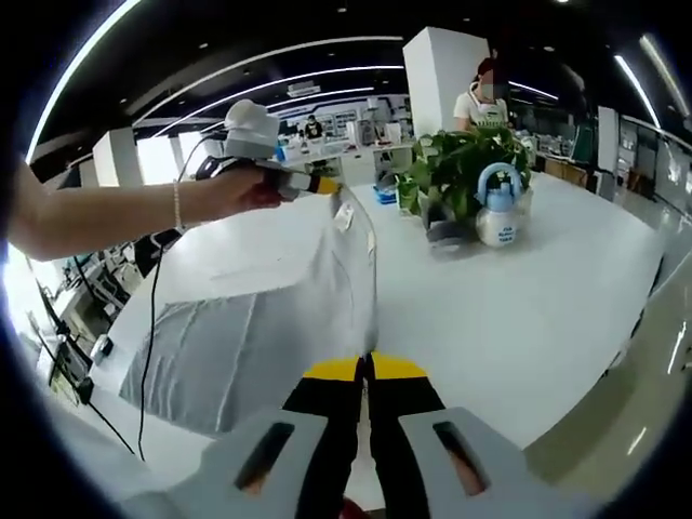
The spot at pixel column 424, row 98 is it farther from camera than the spot at pixel column 282, row 189? Yes or no?
Yes.
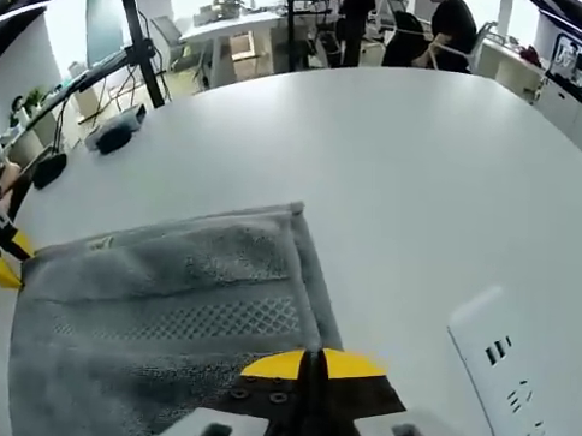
The spot at pixel column 142, row 90 is it farther from camera than the spot at pixel column 199, row 112? Yes or no?
Yes.
